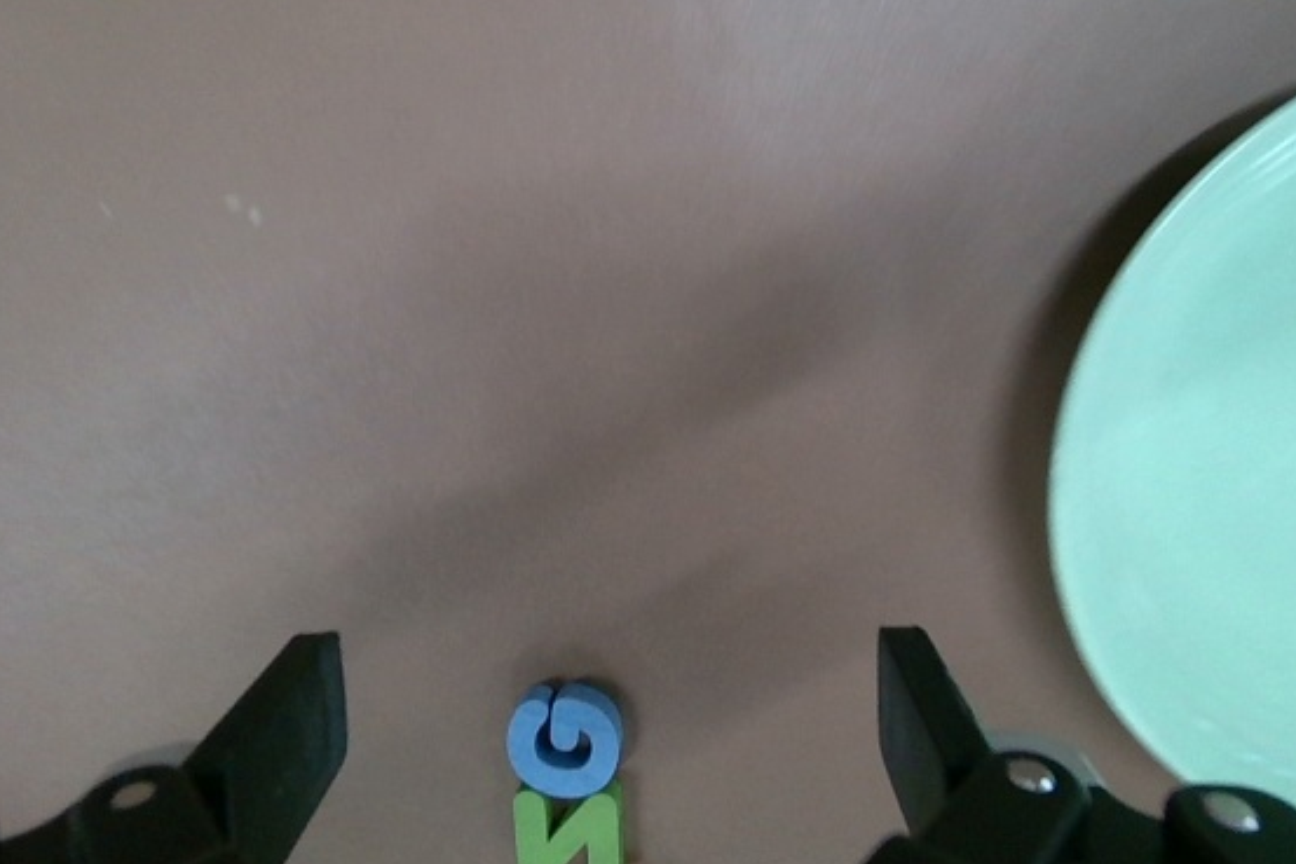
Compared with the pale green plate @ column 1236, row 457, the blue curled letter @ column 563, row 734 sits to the left in the photo.
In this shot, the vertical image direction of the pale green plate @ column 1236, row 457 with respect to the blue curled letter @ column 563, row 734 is up.
